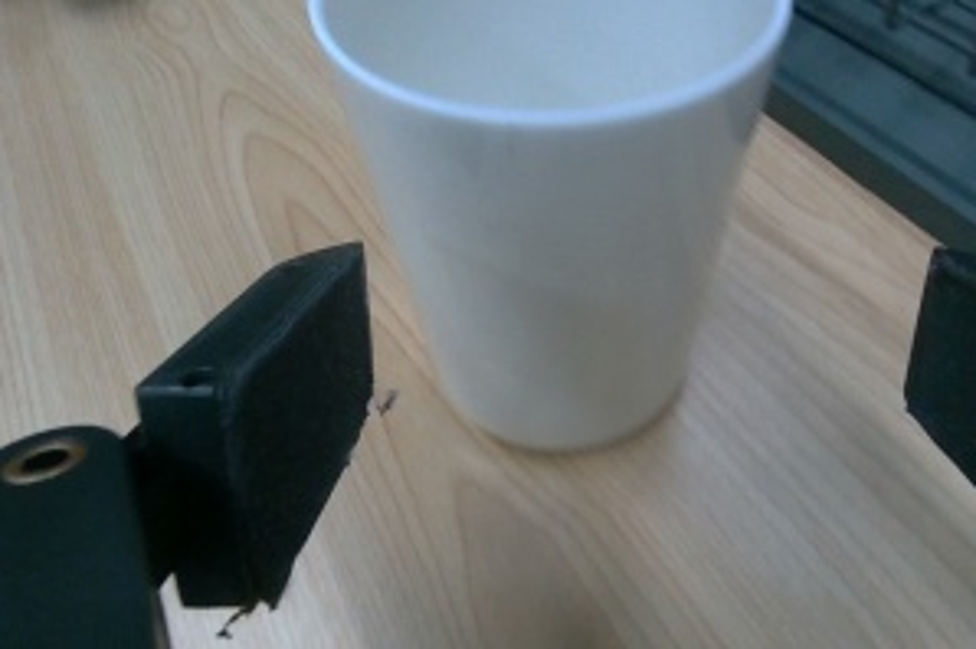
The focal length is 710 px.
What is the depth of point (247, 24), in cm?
28.9
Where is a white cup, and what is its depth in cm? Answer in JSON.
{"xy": [551, 8], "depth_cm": 15.0}
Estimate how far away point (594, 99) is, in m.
0.164
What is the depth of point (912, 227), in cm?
20.9
